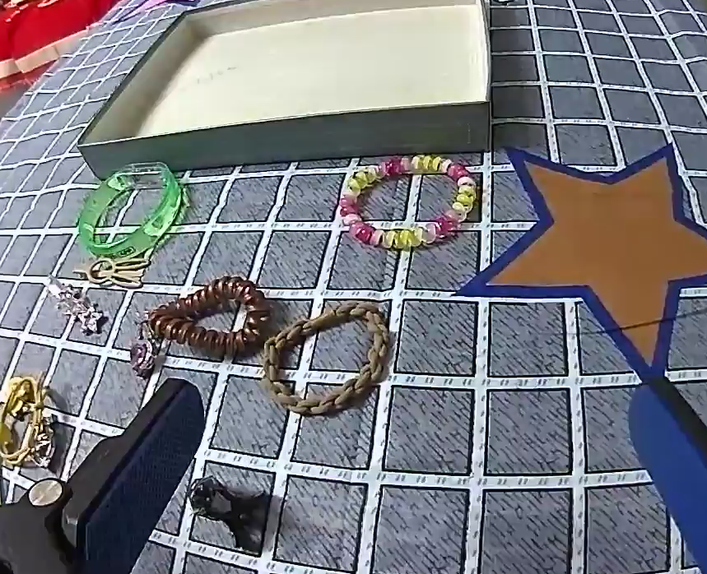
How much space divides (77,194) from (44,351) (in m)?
0.137

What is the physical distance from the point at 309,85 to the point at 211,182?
0.108 meters

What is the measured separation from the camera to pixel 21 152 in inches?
16.74

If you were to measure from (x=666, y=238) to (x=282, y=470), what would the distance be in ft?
0.704

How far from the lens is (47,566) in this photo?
54mm

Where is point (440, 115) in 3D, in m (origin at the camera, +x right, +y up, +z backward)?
(0.047, 0.094, -0.263)

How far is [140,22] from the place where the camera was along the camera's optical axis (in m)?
0.550

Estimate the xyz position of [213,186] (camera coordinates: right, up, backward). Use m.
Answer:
(-0.091, 0.063, -0.314)

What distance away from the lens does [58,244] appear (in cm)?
32.2

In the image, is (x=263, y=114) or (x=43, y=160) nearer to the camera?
(x=263, y=114)

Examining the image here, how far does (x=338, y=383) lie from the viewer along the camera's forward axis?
22.0 centimetres

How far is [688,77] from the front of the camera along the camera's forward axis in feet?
0.955

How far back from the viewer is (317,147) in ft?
0.972

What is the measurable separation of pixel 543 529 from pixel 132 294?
0.243 m

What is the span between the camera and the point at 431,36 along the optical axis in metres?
0.368

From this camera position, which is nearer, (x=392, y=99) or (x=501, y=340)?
(x=501, y=340)

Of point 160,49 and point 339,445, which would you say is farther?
point 160,49

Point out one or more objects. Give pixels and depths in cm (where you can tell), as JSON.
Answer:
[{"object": "braided tan tie", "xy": [326, 358]}, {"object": "beaded bracelet", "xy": [410, 201]}, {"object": "empty grey-green box tray", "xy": [297, 148], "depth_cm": 29.9}, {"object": "brown spiral hair tie", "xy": [211, 317]}, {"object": "yellow hair tie", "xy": [21, 419]}, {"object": "green bangle", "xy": [132, 214]}]
